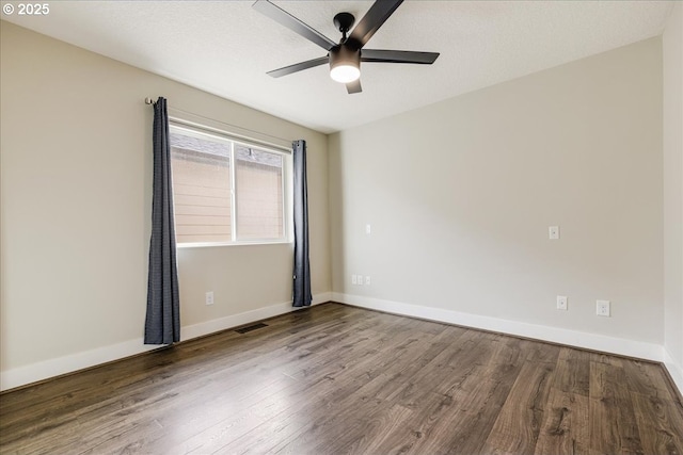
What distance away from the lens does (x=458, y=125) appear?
3301 mm

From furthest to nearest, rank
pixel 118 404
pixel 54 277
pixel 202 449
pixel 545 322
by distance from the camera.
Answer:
pixel 545 322, pixel 54 277, pixel 118 404, pixel 202 449

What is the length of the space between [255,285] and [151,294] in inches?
45.6

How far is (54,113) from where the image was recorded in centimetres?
224

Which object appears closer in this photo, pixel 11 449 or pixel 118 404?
pixel 11 449

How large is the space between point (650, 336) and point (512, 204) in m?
1.44

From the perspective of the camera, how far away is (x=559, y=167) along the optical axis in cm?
271

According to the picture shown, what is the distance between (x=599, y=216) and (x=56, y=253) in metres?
4.32

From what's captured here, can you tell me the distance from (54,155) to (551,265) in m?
4.19

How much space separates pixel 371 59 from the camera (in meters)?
2.10

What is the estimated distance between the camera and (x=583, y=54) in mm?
2539

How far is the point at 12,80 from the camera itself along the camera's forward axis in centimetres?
207

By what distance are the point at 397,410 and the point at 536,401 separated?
86 centimetres

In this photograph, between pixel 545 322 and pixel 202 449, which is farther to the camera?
pixel 545 322

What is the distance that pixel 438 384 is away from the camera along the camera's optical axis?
80.7 inches

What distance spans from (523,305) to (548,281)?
32 cm

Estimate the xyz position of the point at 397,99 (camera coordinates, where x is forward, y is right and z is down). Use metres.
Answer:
(3.37, 0.63, -1.44)

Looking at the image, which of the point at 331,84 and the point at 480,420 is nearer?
the point at 480,420

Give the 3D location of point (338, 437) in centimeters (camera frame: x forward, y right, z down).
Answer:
(153, -1, 107)

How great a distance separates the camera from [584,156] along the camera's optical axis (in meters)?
2.60

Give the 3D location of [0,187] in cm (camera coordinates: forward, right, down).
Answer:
(202, -230, -27)

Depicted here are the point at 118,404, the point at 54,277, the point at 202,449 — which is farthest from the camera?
the point at 54,277

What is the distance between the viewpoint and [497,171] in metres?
3.05
